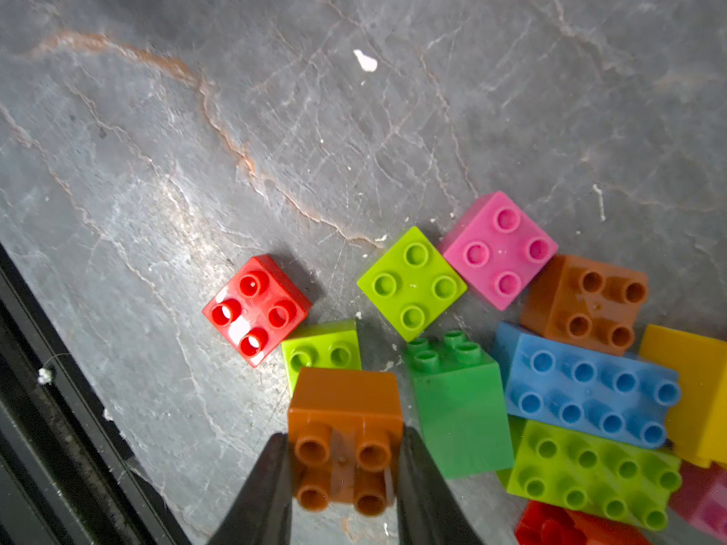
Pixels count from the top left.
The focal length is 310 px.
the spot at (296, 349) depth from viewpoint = 12 cm
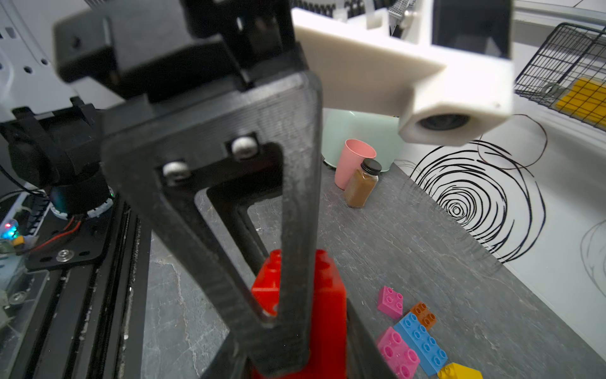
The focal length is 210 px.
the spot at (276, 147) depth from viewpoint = 6 cm
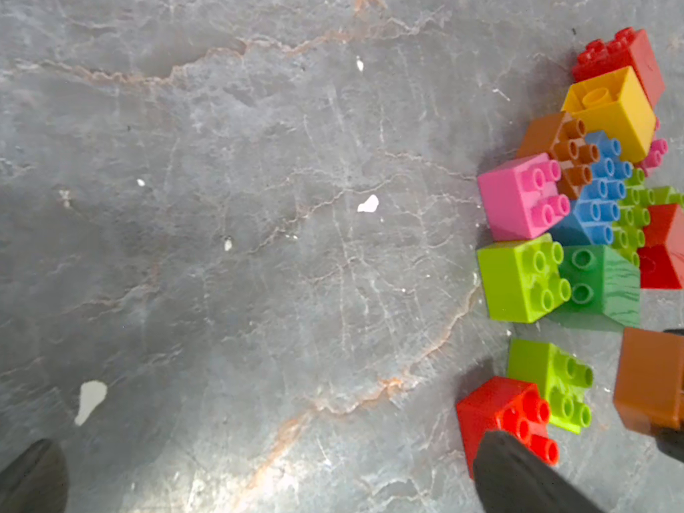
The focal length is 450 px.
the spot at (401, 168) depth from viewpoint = 20 cm
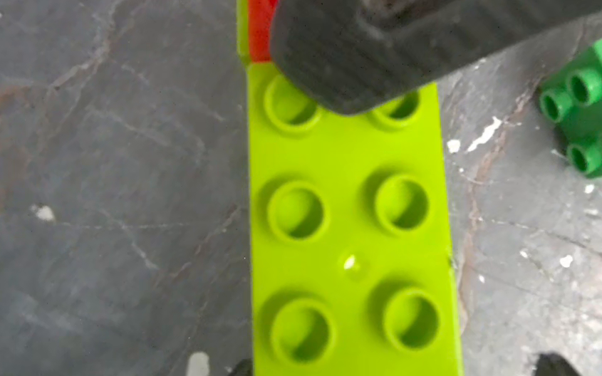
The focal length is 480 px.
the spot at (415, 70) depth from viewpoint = 6 cm
